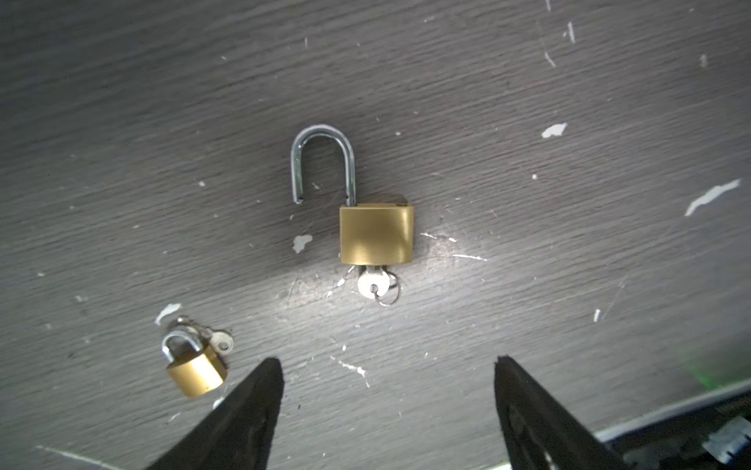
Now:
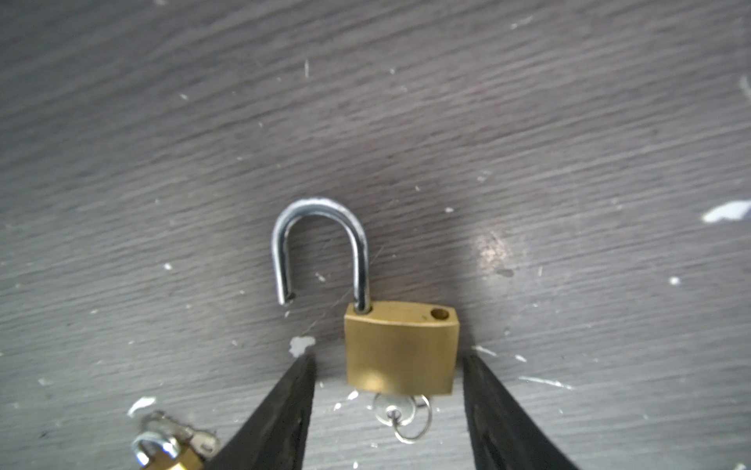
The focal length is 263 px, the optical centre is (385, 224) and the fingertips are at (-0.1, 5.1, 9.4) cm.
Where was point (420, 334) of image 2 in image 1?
[391, 215]
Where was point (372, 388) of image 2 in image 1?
[359, 261]
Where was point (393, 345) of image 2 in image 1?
[374, 225]
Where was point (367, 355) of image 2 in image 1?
[356, 234]
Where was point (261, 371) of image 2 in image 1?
[271, 268]
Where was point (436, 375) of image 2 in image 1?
[402, 246]
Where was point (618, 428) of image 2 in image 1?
[520, 289]
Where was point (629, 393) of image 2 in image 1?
[522, 260]
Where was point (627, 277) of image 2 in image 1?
[508, 175]
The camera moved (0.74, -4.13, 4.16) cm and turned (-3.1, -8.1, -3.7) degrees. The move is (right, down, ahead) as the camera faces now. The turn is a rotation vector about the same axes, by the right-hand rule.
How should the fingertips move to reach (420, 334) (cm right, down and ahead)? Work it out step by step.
In image 1: (391, 215)
Lens distortion: small
Corrected for the turn = (391, 215) rotated by (3.1, 8.1, 3.7) degrees = (430, 202)
Shift in y = 202 - 334 = -132 px
Pixels from centre = 202 - 224 = -22 px
Depth = (focal length * move down - pixels from centre * move ahead) / shift = (263 * (-4.13) - (-22) * 4.16) / (-132) = (-1086.19 - (-91.52)) / (-132) = -994.67 / (-132) = 7.5 cm
Right of the camera ≈ 1.0 cm
Down from the camera ≈ 2.9 cm
Offset = (right, down, depth) - fingertips = (1.0, 2.9, 7.5) - (-0.1, 5.1, 9.4) = (1.1, -2.2, -1.9) cm
Between the fingers? no
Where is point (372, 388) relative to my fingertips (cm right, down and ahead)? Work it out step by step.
In image 1: (359, 261)
Lens distortion: small
Corrected for the turn = (359, 261) rotated by (3.1, 8.1, 3.7) degrees = (394, 246)
Shift in y = 246 - 388 = -142 px
Pixels from centre = 246 - 224 = 22 px
Depth = (focal length * move down - pixels from centre * move ahead) / shift = (263 * (-4.13) - 22 * 4.16) / (-142) = (-1086.19 - 91.52) / (-142) = -1177.71 / (-142) = 8.3 cm
Right of the camera ≈ -0.4 cm
Down from the camera ≈ 4.8 cm
Offset = (right, down, depth) - fingertips = (-0.4, 4.8, 8.3) - (-0.1, 5.1, 9.4) = (-0.3, -0.3, -1.1) cm
Between the fingers? yes
